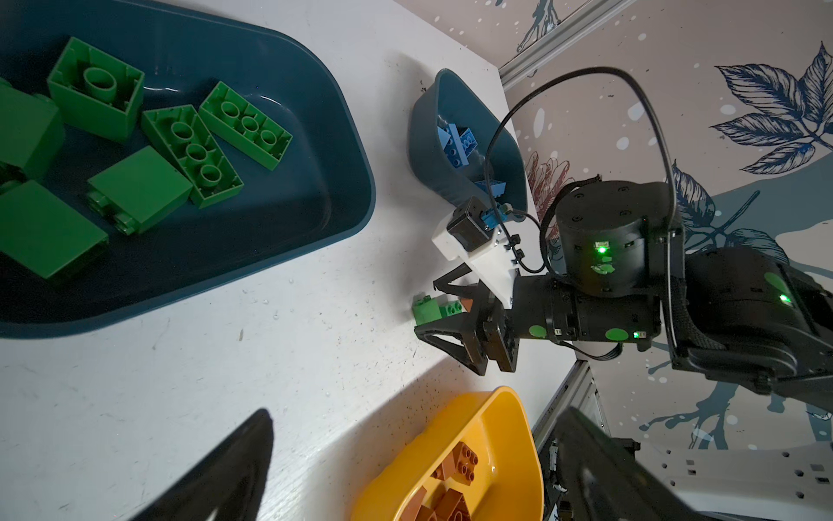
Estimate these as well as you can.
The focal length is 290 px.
I need to know whether the green brick at (140, 189) is less than 12 centimeters from the hand's fingertips. Answer in JSON.
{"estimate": false}
Camera view: the yellow tray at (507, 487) left or right of the gripper? Answer in JSON.
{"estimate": "right"}
